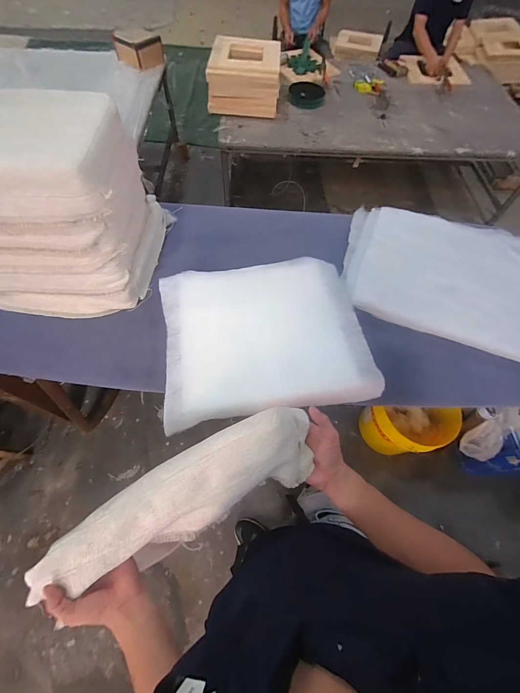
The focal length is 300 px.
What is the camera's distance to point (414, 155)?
172.7 cm

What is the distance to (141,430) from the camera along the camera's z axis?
1430 millimetres

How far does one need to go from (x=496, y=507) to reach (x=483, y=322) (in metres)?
1.039

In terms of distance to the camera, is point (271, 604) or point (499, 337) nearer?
point (271, 604)

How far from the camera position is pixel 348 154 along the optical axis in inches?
65.77

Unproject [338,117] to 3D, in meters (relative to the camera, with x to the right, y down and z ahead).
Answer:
(0.480, -1.393, 1.839)

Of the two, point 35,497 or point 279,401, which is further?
point 35,497

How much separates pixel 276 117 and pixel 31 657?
2717 millimetres

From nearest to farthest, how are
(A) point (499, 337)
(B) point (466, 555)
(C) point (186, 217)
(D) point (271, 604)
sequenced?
1. (D) point (271, 604)
2. (B) point (466, 555)
3. (A) point (499, 337)
4. (C) point (186, 217)

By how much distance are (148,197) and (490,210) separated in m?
2.314

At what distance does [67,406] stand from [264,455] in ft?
3.479

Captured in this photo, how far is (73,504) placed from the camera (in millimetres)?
1274

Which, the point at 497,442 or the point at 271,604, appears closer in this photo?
the point at 271,604

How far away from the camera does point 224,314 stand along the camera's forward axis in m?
0.854

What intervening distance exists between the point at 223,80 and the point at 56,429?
6.689 ft

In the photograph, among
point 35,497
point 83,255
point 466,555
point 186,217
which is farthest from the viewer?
point 35,497

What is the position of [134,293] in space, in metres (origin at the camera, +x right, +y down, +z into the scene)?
(-0.380, -0.159, 0.916)

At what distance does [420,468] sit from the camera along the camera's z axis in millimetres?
1478

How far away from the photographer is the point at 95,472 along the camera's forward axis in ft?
4.351

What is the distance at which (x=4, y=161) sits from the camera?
0.566 meters

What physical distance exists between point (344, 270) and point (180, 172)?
6.627ft

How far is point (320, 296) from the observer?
87.6 centimetres

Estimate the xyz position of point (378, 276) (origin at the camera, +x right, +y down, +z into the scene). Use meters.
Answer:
(0.392, -0.232, 0.999)
